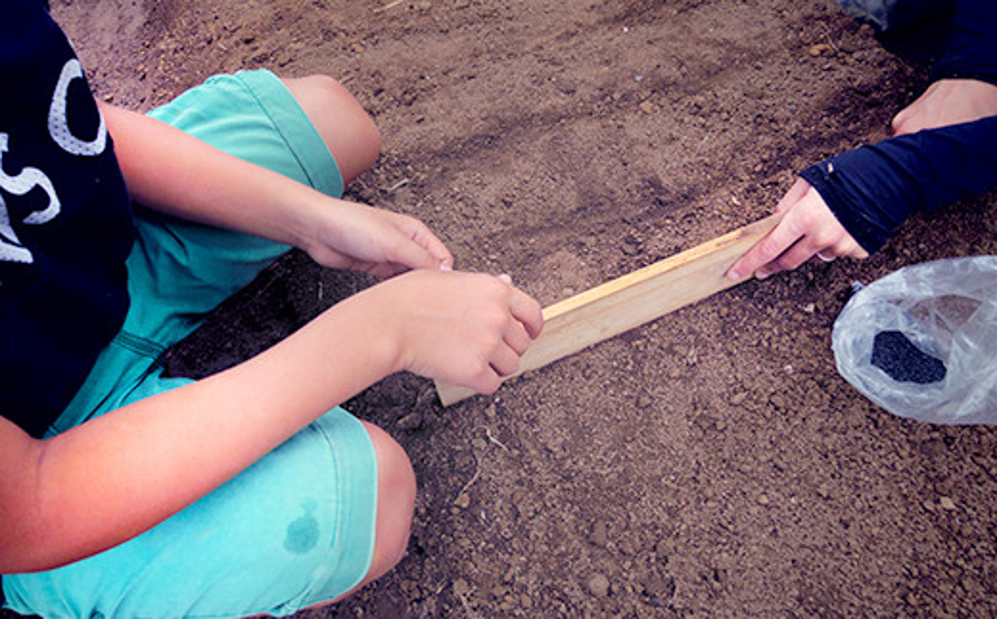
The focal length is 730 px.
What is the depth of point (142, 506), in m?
0.329
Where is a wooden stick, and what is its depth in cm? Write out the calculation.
Position in the image: (631, 301)
Opposite edges: (440, 397), (781, 217)
Span in the image = sqrt((781 - 440)**2 + (397 - 217)**2) = 386 px
Actual span ~ 27.0 cm
Distance from the camera = focal length * actual span / span in the image = 730 * 27.0 / 386 = 51.1 cm
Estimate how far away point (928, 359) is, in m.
0.518
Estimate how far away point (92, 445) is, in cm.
32.9
